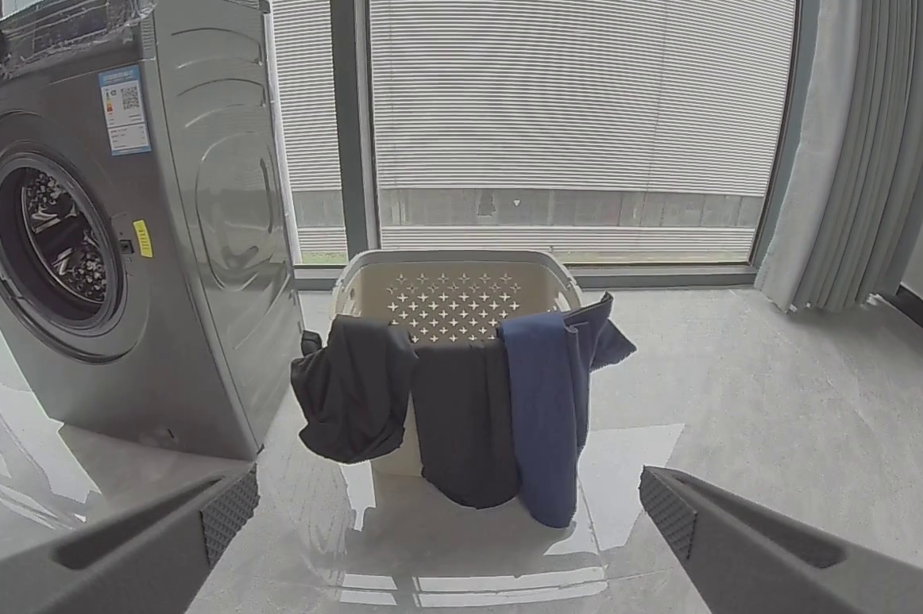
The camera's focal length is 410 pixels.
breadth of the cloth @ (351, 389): 7 inches
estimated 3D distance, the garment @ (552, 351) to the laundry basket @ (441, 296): 12 inches
